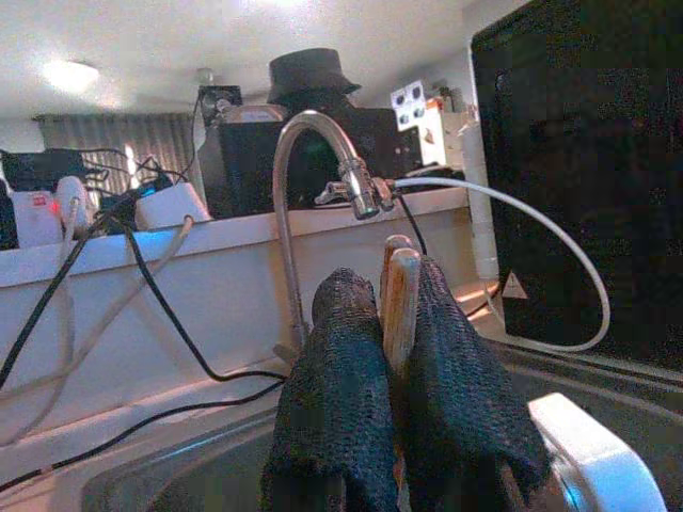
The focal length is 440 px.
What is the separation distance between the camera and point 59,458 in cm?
44.8

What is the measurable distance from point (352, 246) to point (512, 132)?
0.876 feet

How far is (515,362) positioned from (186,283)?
1.410 feet

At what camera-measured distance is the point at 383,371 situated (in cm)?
6.6

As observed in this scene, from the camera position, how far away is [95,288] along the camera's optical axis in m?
0.460

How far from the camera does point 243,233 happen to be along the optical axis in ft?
1.776

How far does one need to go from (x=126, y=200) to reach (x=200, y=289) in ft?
0.433

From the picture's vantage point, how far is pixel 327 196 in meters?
0.390

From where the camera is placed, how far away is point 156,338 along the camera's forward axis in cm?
49.9

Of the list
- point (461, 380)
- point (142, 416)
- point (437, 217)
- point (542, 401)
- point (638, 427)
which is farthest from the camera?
point (437, 217)

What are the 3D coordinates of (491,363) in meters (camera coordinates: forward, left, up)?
(0.065, -0.022, -0.016)

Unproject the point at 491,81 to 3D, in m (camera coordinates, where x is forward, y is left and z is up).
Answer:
(0.566, -0.193, 0.236)

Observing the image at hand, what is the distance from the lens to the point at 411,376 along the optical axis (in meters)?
0.068

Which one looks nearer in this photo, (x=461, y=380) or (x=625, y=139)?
(x=461, y=380)

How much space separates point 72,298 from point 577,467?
49.0 cm

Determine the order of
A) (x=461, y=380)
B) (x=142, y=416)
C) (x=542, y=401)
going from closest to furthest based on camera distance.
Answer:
(x=461, y=380) < (x=542, y=401) < (x=142, y=416)

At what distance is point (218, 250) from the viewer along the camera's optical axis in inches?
20.97

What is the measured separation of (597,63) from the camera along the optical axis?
0.452 meters

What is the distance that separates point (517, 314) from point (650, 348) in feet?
0.552

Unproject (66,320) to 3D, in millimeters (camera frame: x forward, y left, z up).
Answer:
(445, 291, -64)

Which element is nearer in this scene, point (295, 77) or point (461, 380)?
point (461, 380)

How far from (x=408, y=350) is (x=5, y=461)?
0.532 m
